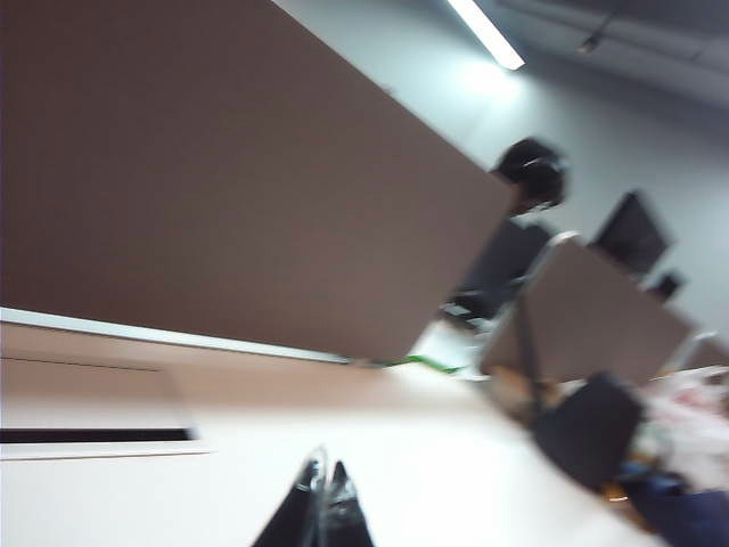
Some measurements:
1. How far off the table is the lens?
28.9 centimeters
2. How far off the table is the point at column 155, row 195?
15.8 centimeters
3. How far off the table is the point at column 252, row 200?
18.4 centimeters
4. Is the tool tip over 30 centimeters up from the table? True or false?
false
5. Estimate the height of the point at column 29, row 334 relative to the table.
0.0 centimeters
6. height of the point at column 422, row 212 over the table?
24.9 centimeters
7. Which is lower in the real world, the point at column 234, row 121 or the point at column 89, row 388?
the point at column 89, row 388
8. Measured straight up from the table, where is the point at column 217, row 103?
25.1 centimeters
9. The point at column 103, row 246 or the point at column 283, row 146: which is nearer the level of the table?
the point at column 103, row 246
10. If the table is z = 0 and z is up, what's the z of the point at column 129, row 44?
26.0 centimeters
